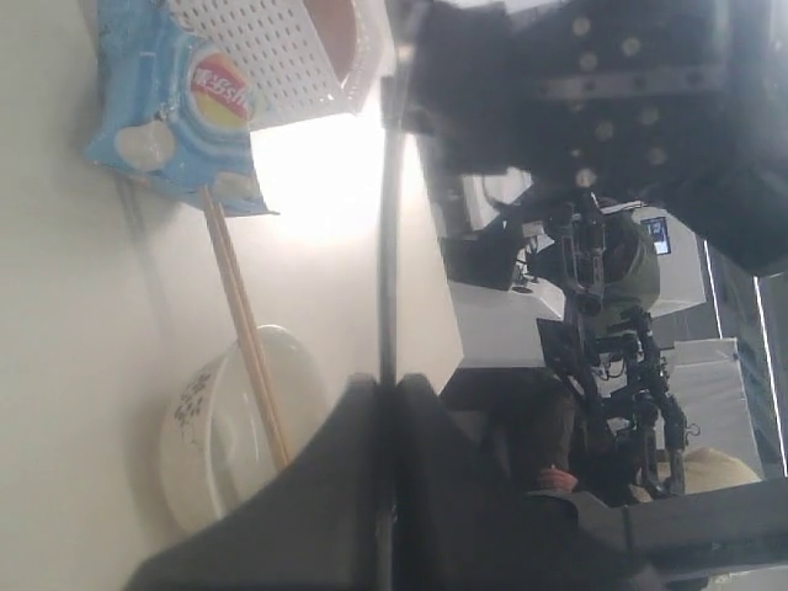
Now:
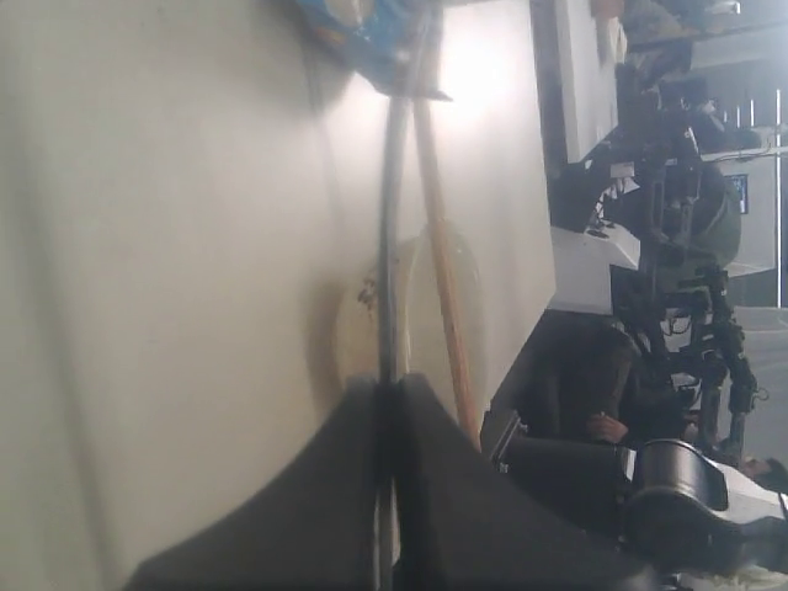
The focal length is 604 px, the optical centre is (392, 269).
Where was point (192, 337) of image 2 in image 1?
out of view
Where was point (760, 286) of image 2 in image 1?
[697, 319]
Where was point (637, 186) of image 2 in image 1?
[552, 241]
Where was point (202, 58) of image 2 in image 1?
out of view
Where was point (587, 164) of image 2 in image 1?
[504, 224]
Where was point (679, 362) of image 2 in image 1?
[612, 407]
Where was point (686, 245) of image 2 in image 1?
[601, 294]
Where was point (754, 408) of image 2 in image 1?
[688, 444]
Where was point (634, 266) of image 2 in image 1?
[559, 318]
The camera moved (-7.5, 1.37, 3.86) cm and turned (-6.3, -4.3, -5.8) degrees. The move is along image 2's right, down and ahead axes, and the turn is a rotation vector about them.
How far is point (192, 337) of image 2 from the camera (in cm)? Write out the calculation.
Match in image 1: out of view, so can't triangulate
Depth by eye: about 22.0 cm
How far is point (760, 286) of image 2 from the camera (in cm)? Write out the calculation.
Match in image 1: (697, 319)
Lens distortion: small
With the camera's turn undone = (697, 319) rotated by (6.3, 4.3, 5.8) degrees = (751, 287)
Shift in x = 751 - 760 = -9 px, too small to triangulate
Depth by eye: about 475.5 cm
